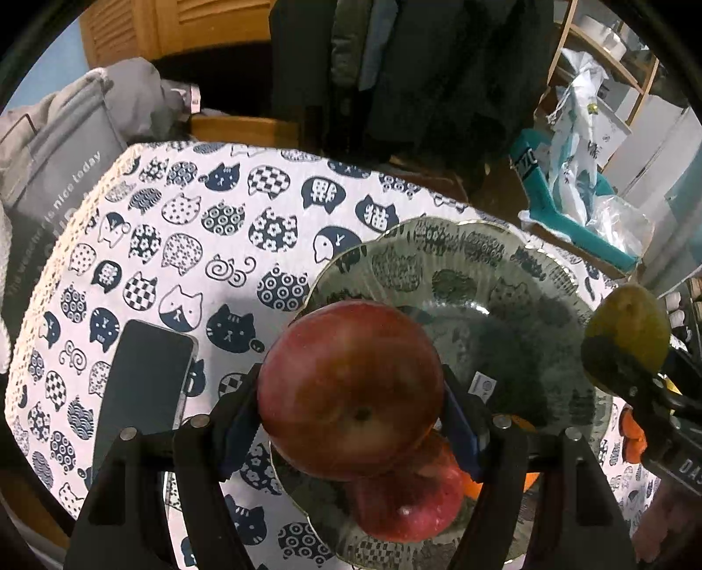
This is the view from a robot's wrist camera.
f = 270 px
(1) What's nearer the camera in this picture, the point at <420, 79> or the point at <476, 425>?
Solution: point at <476, 425>
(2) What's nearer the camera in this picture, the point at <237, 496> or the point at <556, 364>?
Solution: point at <237, 496>
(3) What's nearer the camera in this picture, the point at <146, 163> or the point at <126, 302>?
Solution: point at <126, 302>
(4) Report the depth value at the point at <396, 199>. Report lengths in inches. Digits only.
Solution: 8.9
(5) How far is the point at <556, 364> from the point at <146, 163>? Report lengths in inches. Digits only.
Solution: 18.4
